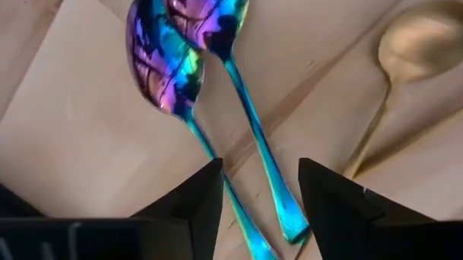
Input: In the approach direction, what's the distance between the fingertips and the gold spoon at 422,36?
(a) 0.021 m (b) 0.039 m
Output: (a)
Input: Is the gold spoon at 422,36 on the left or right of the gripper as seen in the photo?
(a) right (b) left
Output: (a)
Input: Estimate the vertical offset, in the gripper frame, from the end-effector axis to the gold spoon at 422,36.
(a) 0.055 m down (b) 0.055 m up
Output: (b)
